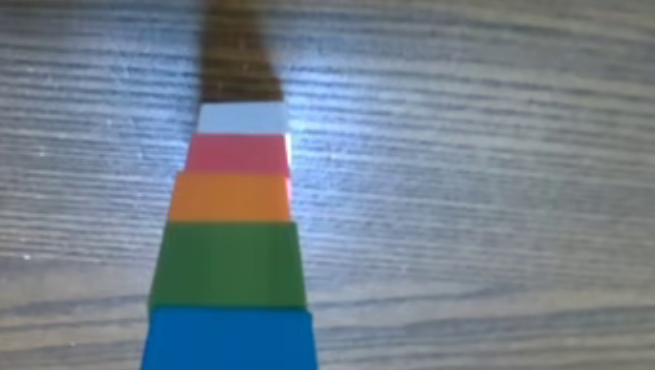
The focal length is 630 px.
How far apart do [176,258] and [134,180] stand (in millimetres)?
91

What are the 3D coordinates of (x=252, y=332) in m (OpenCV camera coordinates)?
(-0.012, 0.024, 0.100)

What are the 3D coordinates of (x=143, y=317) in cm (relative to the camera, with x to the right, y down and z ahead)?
(-6.8, 4.9, 22.1)

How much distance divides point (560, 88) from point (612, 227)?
0.056 m

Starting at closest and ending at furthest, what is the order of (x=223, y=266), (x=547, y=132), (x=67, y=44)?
(x=223, y=266) → (x=67, y=44) → (x=547, y=132)

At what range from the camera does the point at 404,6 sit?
0.185 m

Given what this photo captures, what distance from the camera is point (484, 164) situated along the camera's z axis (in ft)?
0.690

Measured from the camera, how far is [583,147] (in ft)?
0.695

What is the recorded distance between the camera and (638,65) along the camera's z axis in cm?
20.2

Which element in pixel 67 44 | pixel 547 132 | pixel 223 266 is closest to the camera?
pixel 223 266

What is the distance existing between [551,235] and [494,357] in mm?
54

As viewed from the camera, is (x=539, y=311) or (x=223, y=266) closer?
(x=223, y=266)

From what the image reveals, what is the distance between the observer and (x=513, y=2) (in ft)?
0.619

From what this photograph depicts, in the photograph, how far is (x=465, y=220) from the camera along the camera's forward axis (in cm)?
21.8

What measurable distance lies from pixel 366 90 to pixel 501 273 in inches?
3.33

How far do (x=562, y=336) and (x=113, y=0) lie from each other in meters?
0.196

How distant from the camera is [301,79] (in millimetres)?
190

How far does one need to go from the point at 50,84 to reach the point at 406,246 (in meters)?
0.128

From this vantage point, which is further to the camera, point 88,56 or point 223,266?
point 88,56

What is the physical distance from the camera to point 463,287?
23.0 cm

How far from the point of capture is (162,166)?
19.6 cm

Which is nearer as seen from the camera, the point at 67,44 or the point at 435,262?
the point at 67,44

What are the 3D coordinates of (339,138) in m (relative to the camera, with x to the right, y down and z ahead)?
(0.003, -0.014, 0.200)
